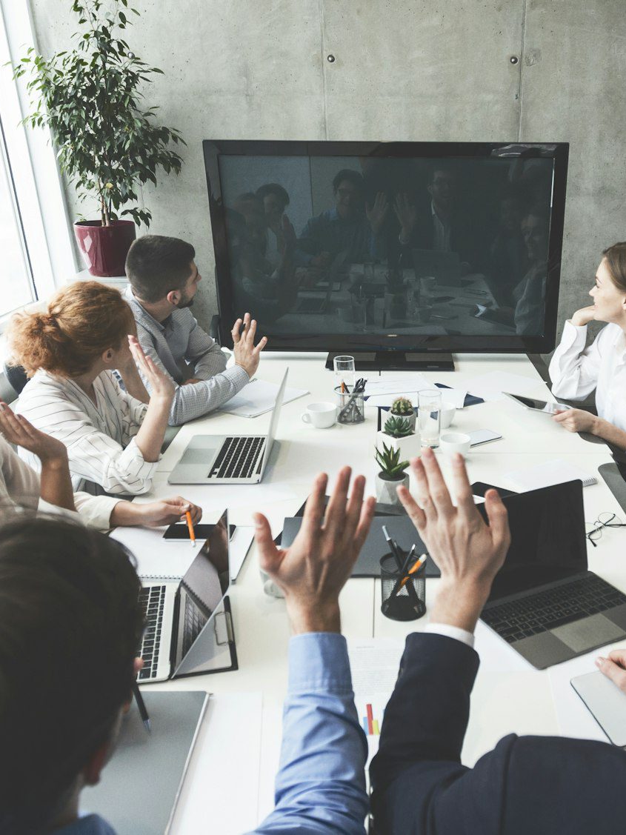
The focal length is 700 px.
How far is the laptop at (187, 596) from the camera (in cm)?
131.0
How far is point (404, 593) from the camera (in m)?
1.435
